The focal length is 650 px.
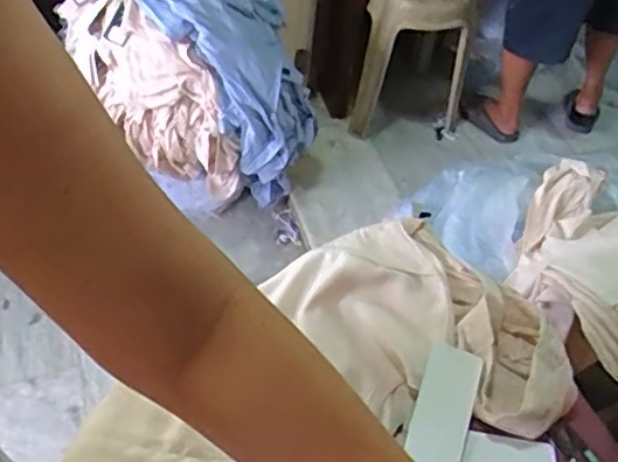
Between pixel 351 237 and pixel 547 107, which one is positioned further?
pixel 547 107

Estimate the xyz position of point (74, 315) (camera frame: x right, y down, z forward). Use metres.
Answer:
(-0.114, 0.041, 0.313)

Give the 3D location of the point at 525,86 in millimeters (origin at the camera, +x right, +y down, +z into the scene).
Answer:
(723, -484, 2199)

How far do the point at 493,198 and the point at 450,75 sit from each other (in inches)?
23.64

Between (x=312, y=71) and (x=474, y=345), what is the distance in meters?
1.48

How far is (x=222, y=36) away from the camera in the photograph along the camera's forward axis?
134.0 cm

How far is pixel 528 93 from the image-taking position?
7.219ft

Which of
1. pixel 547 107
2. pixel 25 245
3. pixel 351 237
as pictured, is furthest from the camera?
pixel 547 107

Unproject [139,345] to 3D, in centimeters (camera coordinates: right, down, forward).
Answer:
(-8.4, 5.7, 32.4)

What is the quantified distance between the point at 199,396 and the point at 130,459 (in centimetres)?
23.1

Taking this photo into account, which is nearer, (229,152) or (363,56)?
(229,152)

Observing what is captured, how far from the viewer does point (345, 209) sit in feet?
5.65

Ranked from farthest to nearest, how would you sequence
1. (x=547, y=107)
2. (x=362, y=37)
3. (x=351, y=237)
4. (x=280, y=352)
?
1. (x=547, y=107)
2. (x=362, y=37)
3. (x=351, y=237)
4. (x=280, y=352)

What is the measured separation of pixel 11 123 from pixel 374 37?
1.60 meters

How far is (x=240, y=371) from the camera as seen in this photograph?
34.2 cm

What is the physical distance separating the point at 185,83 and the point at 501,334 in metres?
0.98

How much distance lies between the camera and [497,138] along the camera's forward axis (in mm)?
1994

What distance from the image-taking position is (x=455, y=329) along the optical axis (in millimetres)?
584

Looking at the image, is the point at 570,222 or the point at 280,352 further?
the point at 570,222

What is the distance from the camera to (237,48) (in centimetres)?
136.4

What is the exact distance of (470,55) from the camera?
2024 millimetres

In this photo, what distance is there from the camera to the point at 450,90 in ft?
6.09

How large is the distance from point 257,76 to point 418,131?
76.9 cm
